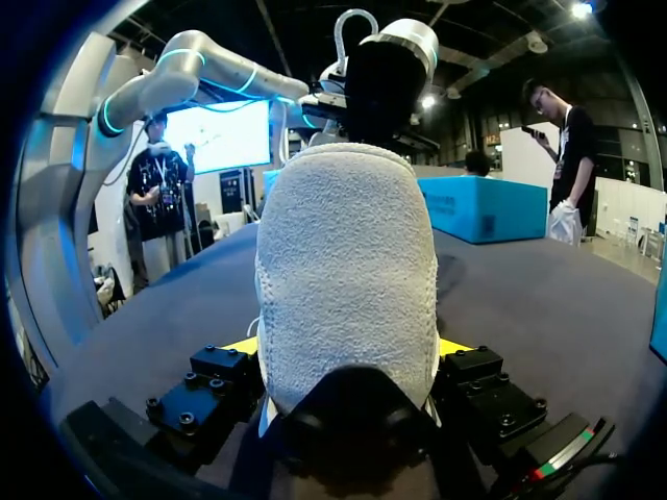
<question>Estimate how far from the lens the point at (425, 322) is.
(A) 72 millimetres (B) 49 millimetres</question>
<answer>A</answer>
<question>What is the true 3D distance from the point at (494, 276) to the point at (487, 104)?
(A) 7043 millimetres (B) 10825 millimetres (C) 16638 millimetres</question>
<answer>A</answer>
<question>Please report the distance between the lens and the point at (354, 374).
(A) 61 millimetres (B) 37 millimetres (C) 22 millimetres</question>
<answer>A</answer>
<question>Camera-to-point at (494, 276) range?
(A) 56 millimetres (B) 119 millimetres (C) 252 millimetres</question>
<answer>C</answer>
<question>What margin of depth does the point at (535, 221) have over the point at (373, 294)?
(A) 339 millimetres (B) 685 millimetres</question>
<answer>A</answer>
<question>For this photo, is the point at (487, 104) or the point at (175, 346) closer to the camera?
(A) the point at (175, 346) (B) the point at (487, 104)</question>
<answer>A</answer>
